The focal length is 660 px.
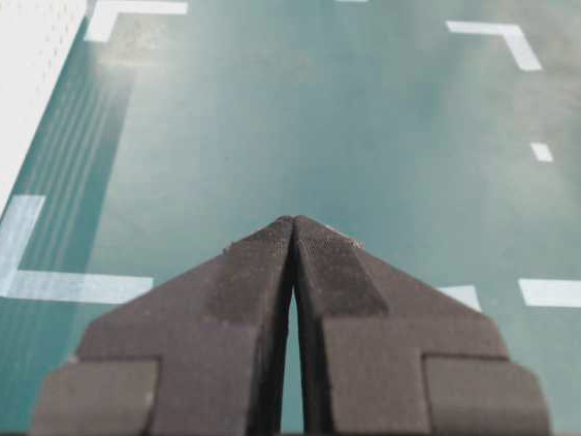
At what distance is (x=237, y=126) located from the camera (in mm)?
436

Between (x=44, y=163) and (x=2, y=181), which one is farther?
(x=44, y=163)

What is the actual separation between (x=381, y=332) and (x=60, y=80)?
426 mm

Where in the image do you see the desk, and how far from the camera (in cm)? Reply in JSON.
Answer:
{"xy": [325, 123], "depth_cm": 44.7}

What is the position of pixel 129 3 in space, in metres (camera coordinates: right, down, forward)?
(-0.133, -0.177, 0.537)

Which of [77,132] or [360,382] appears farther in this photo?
[77,132]

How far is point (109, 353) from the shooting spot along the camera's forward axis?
74 millimetres

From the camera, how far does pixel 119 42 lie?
0.493 meters

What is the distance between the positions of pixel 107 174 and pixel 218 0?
0.236 metres

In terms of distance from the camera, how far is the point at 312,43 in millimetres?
520

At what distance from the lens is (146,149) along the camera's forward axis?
409 millimetres

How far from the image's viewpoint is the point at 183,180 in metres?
0.393

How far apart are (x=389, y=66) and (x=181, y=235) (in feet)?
0.777

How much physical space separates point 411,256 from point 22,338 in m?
0.206

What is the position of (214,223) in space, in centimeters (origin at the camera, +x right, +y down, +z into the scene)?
(-4.3, 0.3, 37.1)

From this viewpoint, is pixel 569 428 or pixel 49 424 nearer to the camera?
pixel 49 424

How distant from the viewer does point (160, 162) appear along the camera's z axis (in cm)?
40.2

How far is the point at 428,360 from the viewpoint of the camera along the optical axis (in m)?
0.074
